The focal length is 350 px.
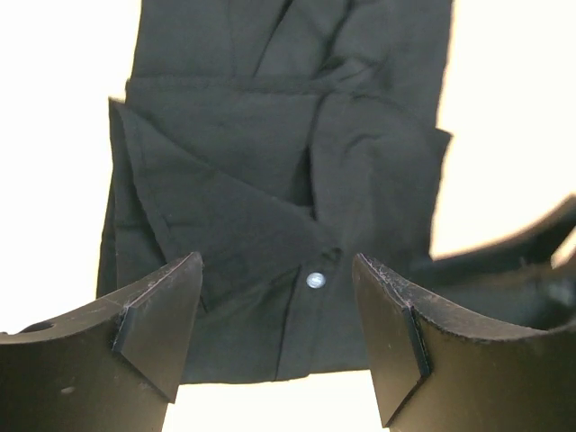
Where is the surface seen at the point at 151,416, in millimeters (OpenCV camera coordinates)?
(-39, 55, 99)

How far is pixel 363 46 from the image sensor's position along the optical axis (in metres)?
0.273

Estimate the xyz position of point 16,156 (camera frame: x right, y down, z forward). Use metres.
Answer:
(-0.156, -0.037, 0.198)

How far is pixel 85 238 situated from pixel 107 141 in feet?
0.203

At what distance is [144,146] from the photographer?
22.2cm

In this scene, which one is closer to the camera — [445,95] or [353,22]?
[353,22]

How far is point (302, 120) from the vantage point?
0.860 feet

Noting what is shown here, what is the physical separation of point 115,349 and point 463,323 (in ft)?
0.252

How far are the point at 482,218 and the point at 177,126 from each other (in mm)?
321

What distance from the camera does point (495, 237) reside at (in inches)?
15.21

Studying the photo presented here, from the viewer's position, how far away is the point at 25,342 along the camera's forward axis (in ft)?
0.180

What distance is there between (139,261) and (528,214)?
1.373 feet

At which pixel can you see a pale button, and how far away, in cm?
[315, 280], 26.7 cm

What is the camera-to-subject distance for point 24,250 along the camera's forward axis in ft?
0.669

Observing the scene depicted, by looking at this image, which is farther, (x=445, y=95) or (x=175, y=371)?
(x=445, y=95)

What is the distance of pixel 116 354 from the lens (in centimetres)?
7.9

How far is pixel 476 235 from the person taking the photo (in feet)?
1.222

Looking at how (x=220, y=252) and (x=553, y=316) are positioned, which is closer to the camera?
(x=553, y=316)
